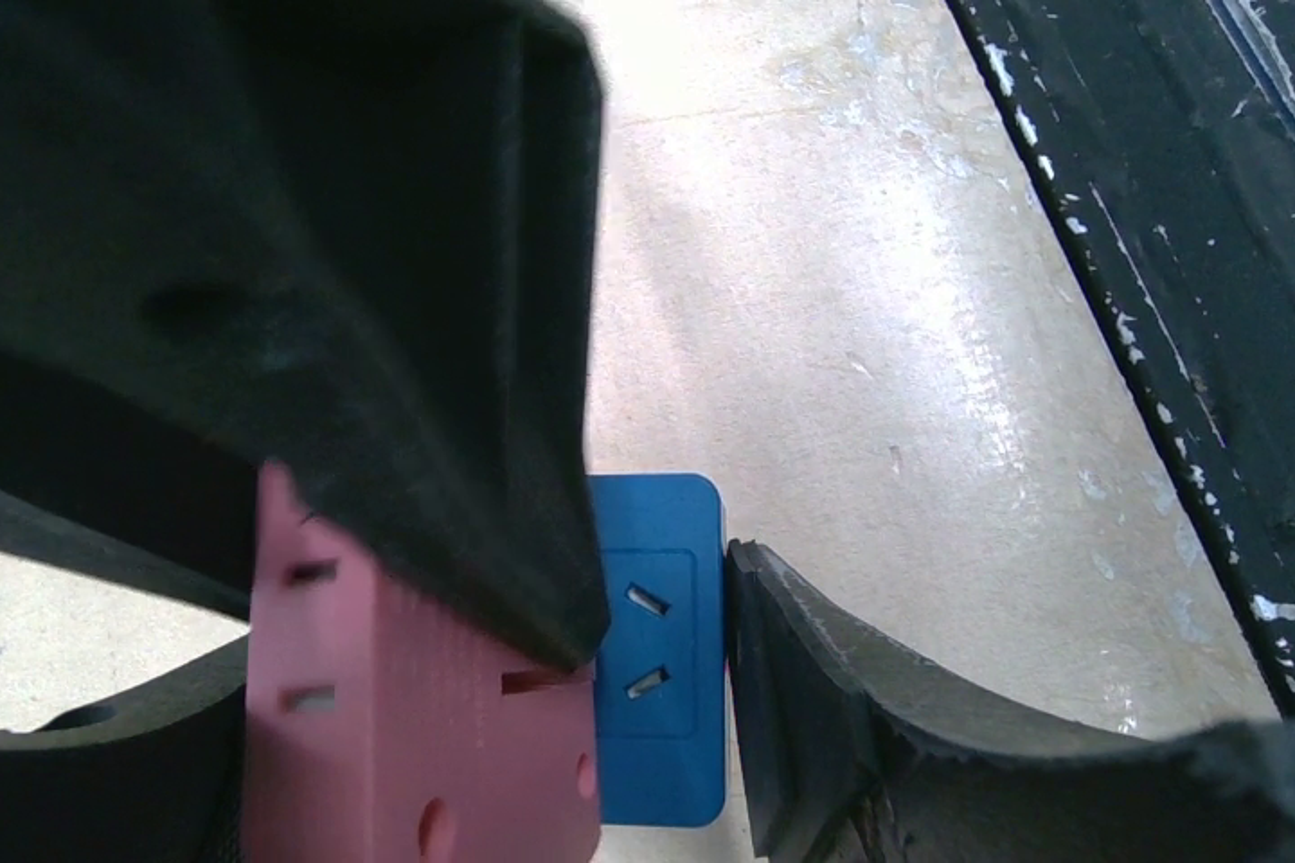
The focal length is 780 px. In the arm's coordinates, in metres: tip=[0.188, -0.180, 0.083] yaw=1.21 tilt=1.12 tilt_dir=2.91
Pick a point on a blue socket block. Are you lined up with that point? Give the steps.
Blue socket block: at (657, 511)
Where the gripper would land if lowered straight down: (578, 564)
Offset right in the picture ~ 0.017 m
Offset up in the picture ~ 0.008 m
Picture right, in the arm's axes = (cos(yaw), sin(yaw)) = (cos(1.21), sin(1.21)) = (0.353, 0.936)
Picture up, in the arm's axes = (-sin(yaw), cos(yaw)) = (-0.936, 0.353)
Move = offset right * picture right + offset up * picture up = 0.017 * (0.353, 0.936) + 0.008 * (-0.936, 0.353) = (-0.001, 0.019) m
New position = tip + move = (0.188, -0.180) + (-0.001, 0.019) = (0.187, -0.161) m
Length of the move = sqrt((-0.001)**2 + 0.019**2) = 0.019 m
Lined up (within 0.02 m)? 0.019 < 0.02, so yes
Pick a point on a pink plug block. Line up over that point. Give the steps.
Pink plug block: at (419, 738)
Where the gripper would land if lowered straight down: (578, 564)
Offset right in the picture ~ 0.004 m
Offset up in the picture ~ -0.024 m
Picture right, in the arm's axes = (cos(yaw), sin(yaw)) = (cos(1.21), sin(1.21)) = (0.353, 0.936)
Picture up, in the arm's axes = (-sin(yaw), cos(yaw)) = (-0.936, 0.353)
Move = offset right * picture right + offset up * picture up = 0.004 * (0.353, 0.936) + (-0.024) * (-0.936, 0.353) = (0.024, -0.005) m
New position = tip + move = (0.188, -0.180) + (0.024, -0.005) = (0.212, -0.185) m
Length of the move = sqrt(0.024**2 + (-0.005)**2) = 0.025 m
Lined up before moving (within 0.02 m)? 0.025 >= 0.02, so no
